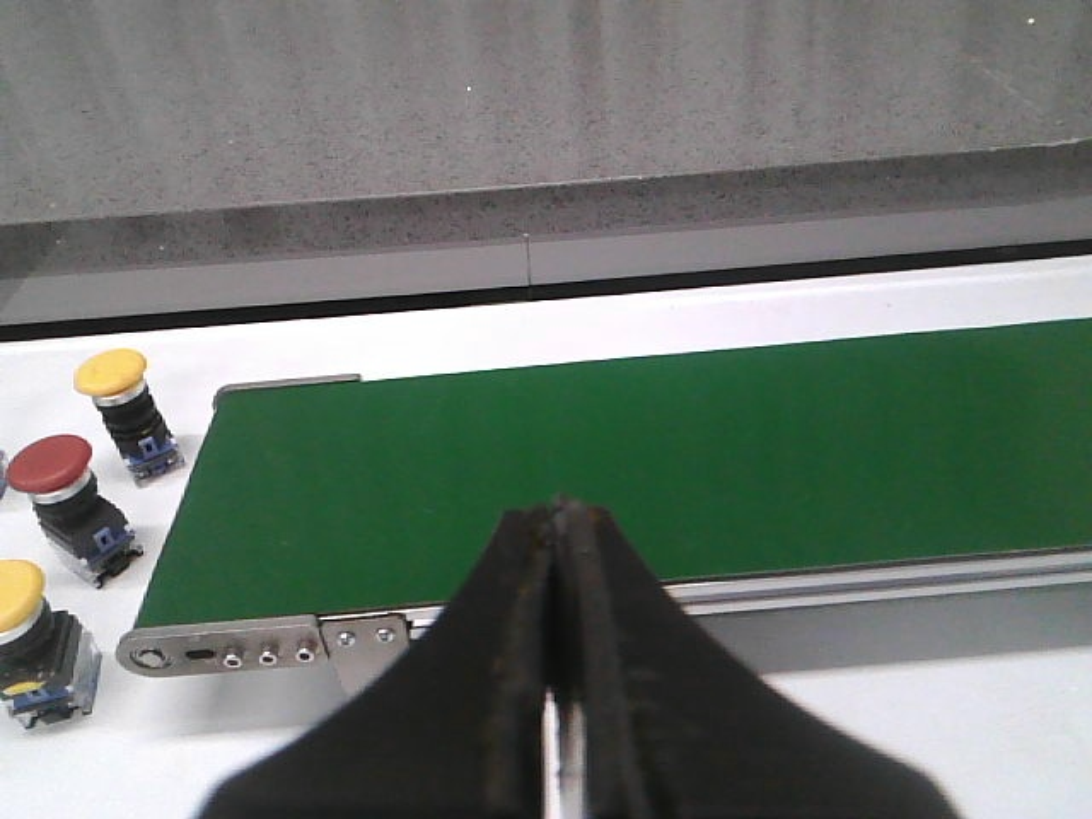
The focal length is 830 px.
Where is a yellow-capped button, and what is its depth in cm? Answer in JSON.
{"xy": [111, 374], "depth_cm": 46.1}
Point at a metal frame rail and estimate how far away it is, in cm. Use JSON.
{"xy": [256, 644], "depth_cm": 33.5}
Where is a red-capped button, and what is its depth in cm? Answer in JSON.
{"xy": [53, 464], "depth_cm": 40.5}
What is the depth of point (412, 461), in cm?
40.2
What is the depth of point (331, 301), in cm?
62.9
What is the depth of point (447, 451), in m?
0.406
